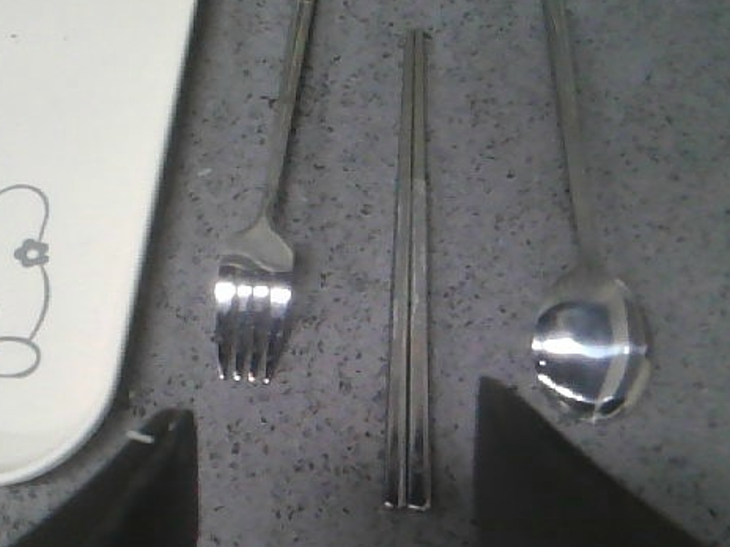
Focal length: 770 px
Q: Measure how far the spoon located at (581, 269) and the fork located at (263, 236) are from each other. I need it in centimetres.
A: 10.8
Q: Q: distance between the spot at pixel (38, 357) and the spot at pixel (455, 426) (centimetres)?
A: 13.3
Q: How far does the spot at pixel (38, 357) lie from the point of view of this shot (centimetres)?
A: 24.5
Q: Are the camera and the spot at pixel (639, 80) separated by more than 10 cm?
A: yes
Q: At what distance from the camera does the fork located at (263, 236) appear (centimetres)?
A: 26.3
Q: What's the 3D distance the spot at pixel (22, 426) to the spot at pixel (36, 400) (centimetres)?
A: 0.9
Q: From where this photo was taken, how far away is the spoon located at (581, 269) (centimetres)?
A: 26.4
